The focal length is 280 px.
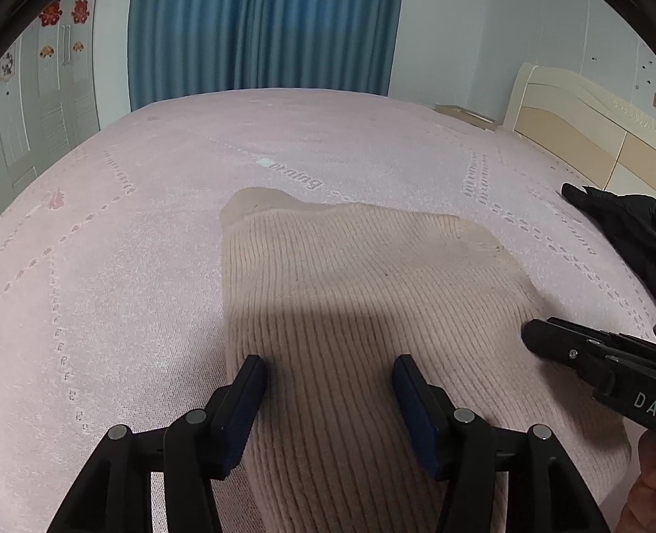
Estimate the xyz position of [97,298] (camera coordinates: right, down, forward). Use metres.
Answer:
(-0.188, 0.021, 0.171)

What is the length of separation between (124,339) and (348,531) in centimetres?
17.4

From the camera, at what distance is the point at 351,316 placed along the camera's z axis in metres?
0.134

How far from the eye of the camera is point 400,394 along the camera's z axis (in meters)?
0.096

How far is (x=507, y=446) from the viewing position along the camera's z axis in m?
0.056

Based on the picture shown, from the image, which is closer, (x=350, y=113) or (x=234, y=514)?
(x=234, y=514)

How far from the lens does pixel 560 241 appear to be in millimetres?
332

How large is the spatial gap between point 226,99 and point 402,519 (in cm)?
116.7

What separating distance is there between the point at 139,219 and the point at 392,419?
0.304 m

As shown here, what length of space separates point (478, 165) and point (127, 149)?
30.04 inches

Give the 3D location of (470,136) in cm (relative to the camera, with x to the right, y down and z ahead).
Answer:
(48.6, -45.7, 80.4)

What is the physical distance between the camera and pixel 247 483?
98 millimetres

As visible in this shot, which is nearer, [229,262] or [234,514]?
[234,514]

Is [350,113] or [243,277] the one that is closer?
[243,277]

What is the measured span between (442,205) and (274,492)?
0.347 meters

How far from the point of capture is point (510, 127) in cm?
141.1

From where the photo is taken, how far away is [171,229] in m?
0.243

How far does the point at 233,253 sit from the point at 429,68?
233.8 cm

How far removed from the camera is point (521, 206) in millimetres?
400

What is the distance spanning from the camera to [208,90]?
5.118ft

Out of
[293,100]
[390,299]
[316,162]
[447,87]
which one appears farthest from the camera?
[447,87]

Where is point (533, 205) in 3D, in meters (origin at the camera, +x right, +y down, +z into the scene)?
(0.388, -0.126, 0.422)

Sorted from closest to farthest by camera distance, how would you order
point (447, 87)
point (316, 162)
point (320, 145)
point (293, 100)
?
point (316, 162) → point (320, 145) → point (293, 100) → point (447, 87)
